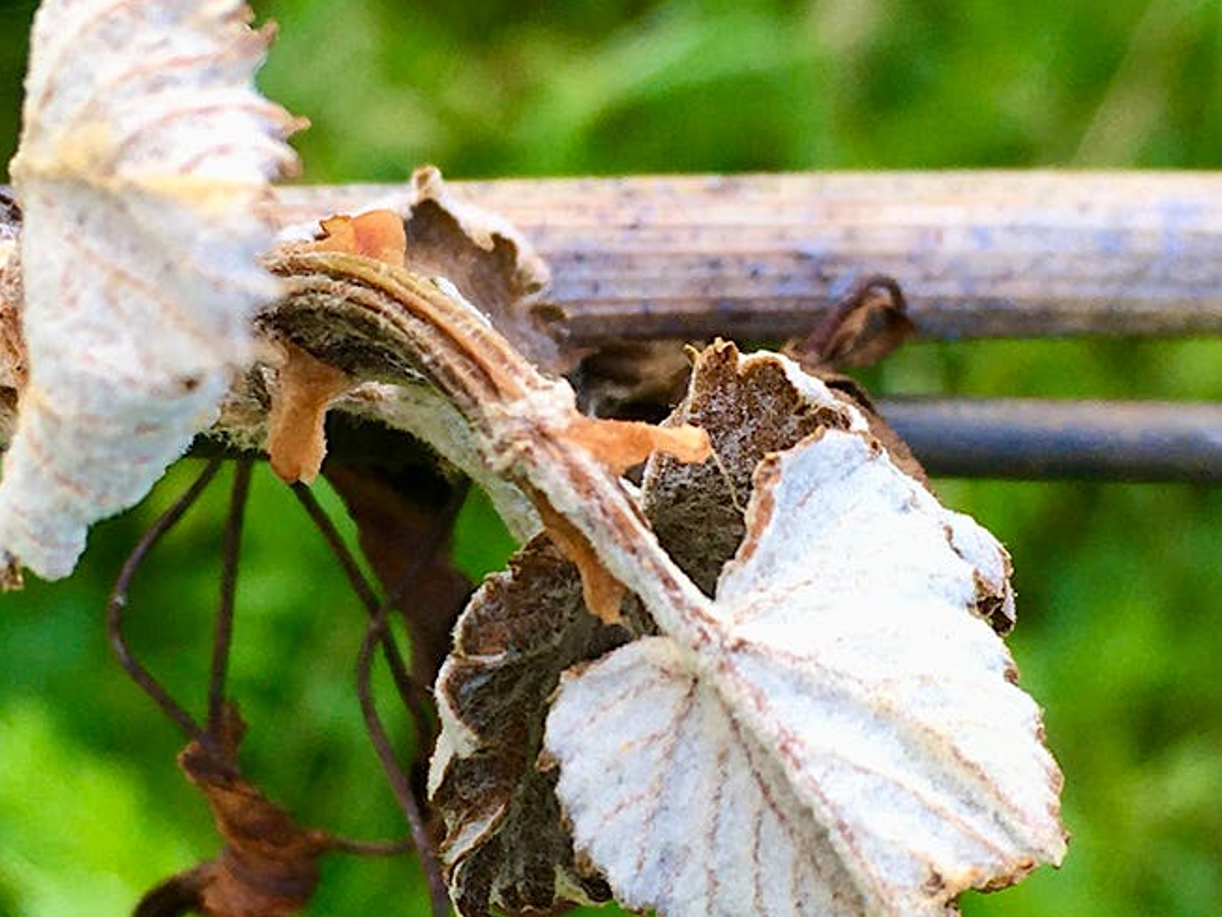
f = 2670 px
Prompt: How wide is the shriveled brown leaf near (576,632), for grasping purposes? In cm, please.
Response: 2.3

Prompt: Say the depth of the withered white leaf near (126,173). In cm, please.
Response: 10.4

